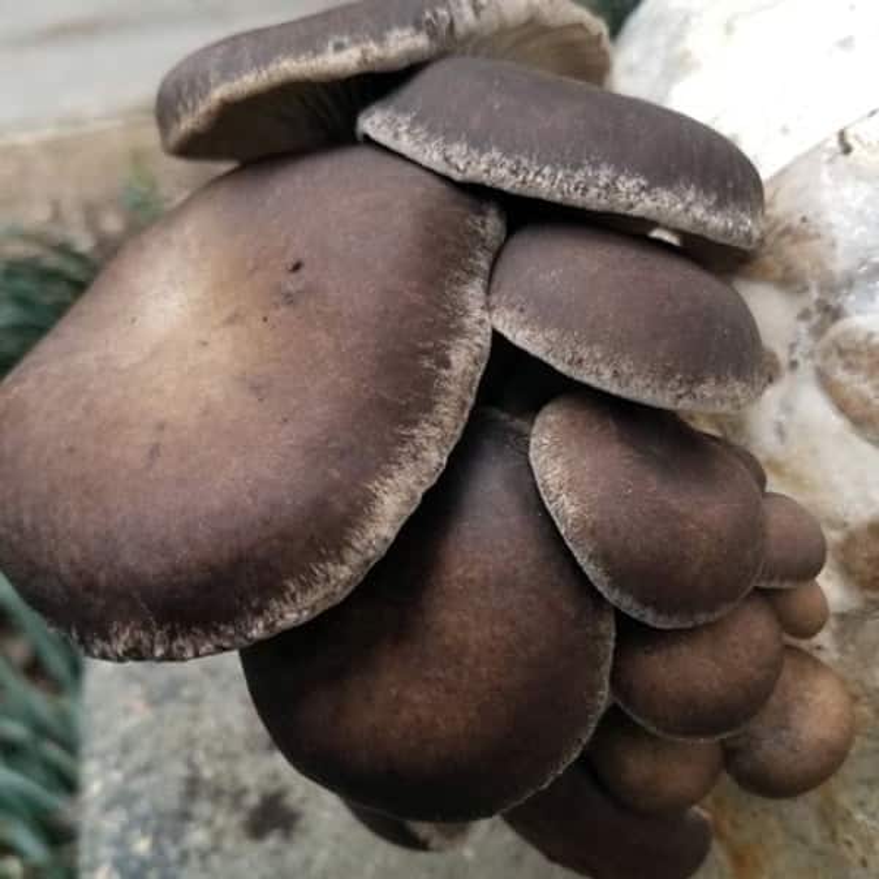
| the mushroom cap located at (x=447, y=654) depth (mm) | 242 |
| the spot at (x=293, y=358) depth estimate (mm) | 237 |
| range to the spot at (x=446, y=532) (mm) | 247 |
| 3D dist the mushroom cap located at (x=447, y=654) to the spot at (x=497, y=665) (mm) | 8 |
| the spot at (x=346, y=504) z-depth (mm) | 228 |
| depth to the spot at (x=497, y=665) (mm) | 242 |
